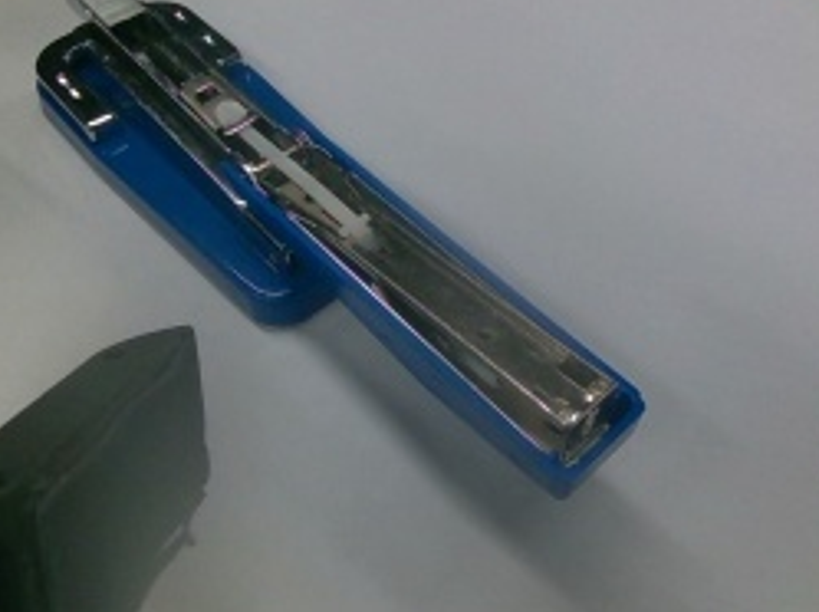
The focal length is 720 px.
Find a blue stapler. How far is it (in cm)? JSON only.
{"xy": [304, 235], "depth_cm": 16.3}
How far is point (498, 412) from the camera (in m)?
0.135
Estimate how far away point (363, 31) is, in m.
0.258
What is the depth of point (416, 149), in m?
0.224
